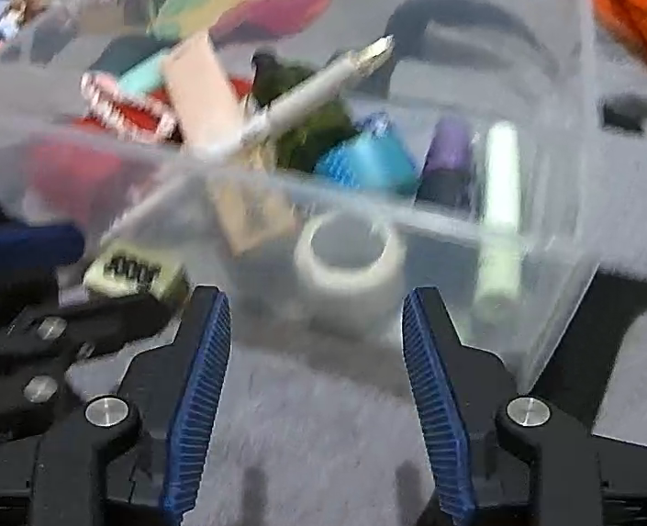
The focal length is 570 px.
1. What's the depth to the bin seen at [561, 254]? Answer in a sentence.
Along the camera's viewing axis, the bin seen at [561, 254] is 131 mm out.
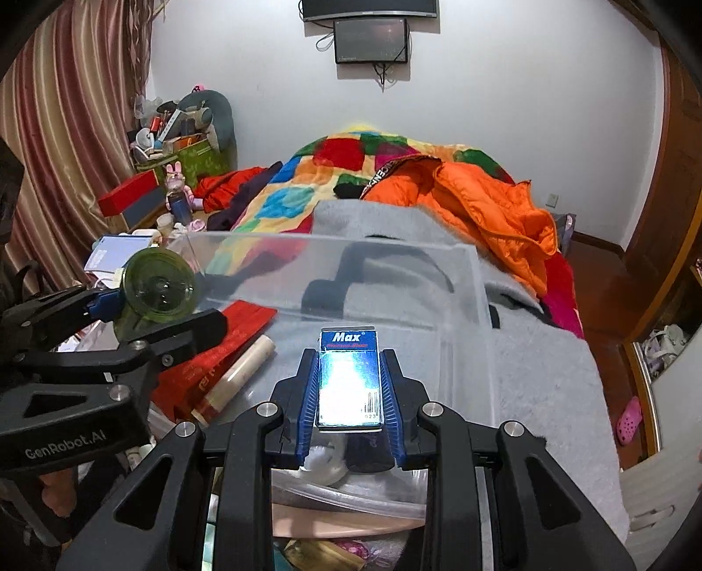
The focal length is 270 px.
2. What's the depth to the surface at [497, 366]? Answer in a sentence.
Along the camera's viewing axis, the surface at [497, 366] is 178 mm out.
